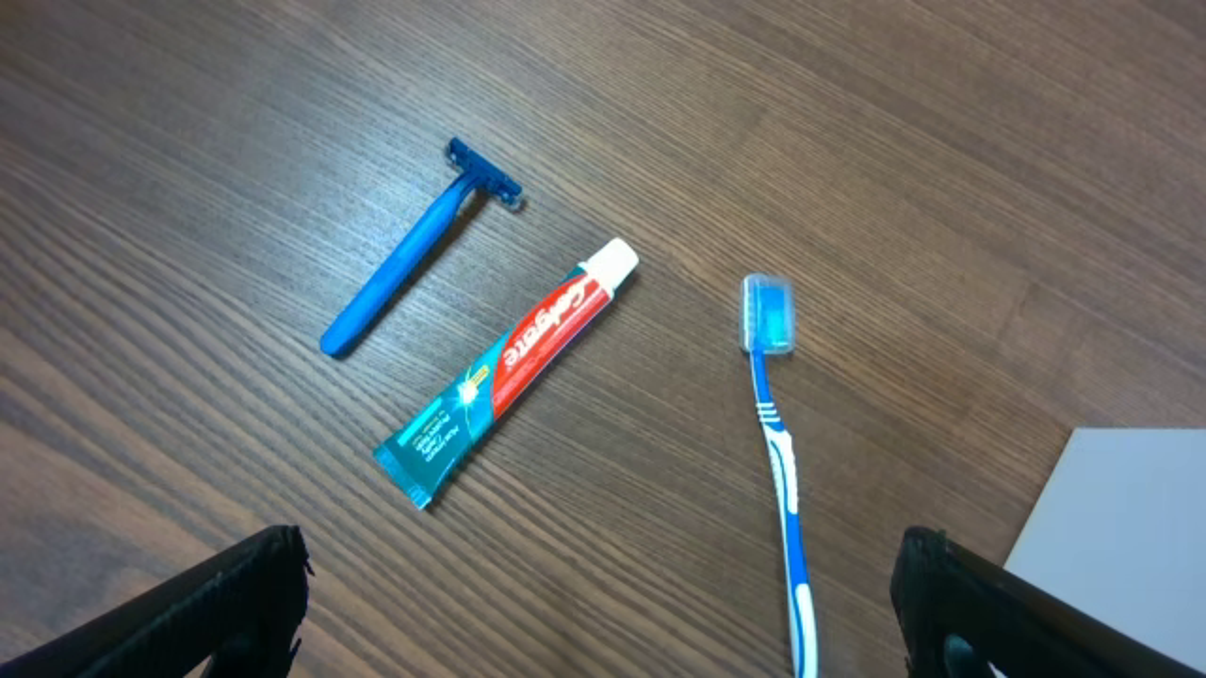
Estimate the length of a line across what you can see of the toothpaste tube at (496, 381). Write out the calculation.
Real span: about 14.4 cm
Edge pixels: (396, 482), (631, 247)
Span in the image = sqrt((631 - 396)^2 + (482 - 247)^2) = 332 px
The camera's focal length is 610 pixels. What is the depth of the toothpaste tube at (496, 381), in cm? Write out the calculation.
Depth = focal length * real span / span in the image = 610 * 14.4 / 332 = 26.5 cm
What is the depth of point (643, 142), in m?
0.303
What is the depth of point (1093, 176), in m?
0.324
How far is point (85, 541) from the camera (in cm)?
25.4
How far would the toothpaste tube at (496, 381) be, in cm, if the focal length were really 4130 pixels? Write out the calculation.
Depth = focal length * real span / span in the image = 4130 * 14.4 / 332 = 179.1 cm
